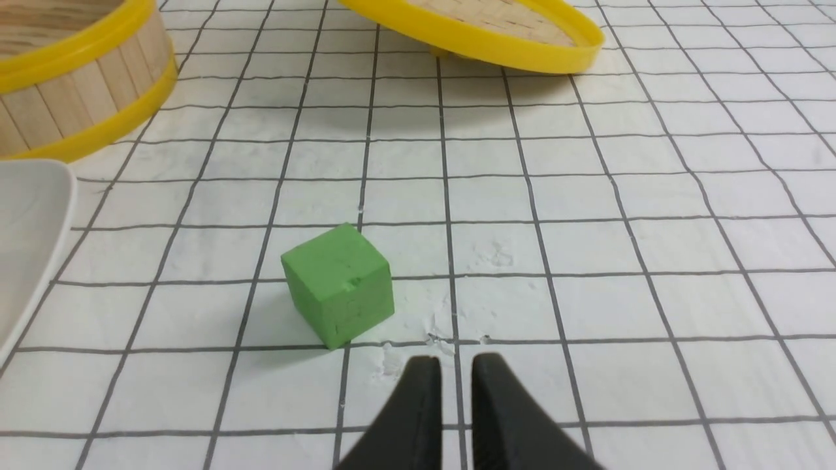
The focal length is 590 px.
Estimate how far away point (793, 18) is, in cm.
46.5
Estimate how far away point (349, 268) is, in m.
0.223
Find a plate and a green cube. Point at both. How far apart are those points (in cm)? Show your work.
Plate: at (39, 187), depth: about 29.0 cm
Green cube: at (337, 273), depth: about 22.1 cm
Difference in the image plane: about 15.9 cm
Depth difference = 29.0 - 22.1 = 6.9 cm
Distance = sqrt(difference in the image plane^2 + depth difference^2) = sqrt(15.9^2 + 6.9^2) = 17.3 cm
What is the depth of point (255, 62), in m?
0.419
